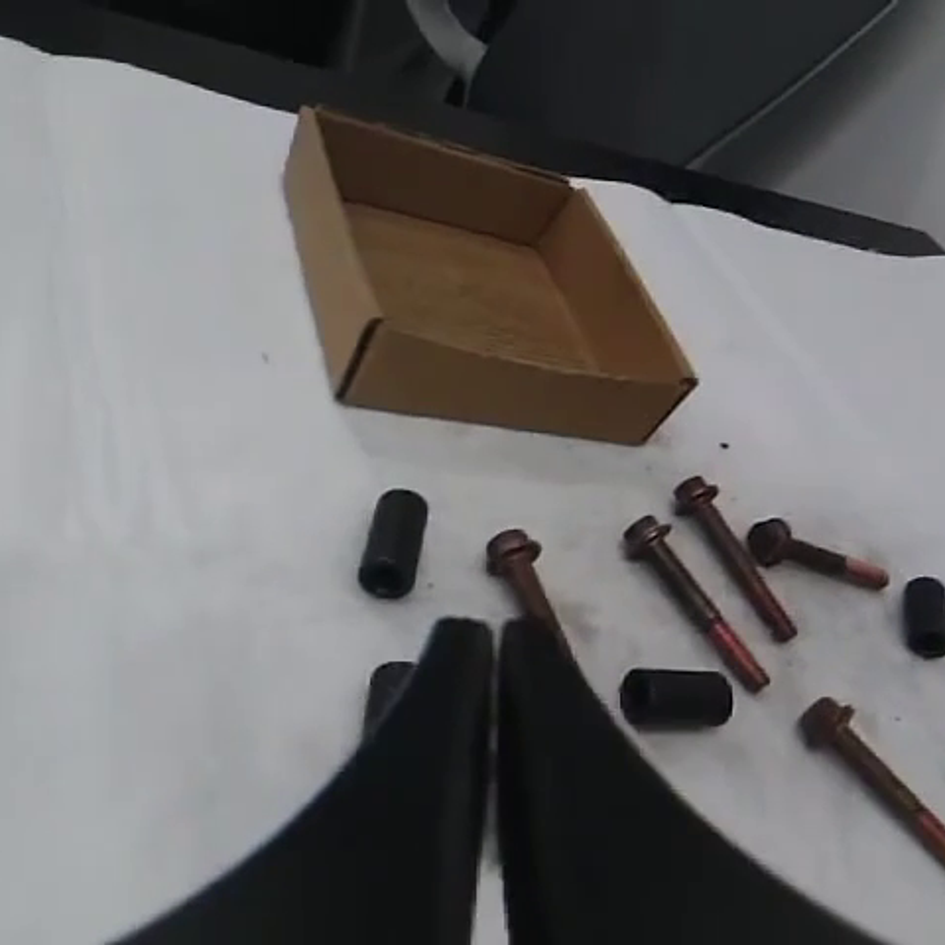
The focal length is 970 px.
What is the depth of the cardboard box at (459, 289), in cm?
42.1
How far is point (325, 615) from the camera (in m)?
0.287
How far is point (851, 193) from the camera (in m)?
1.009
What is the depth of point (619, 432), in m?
0.419
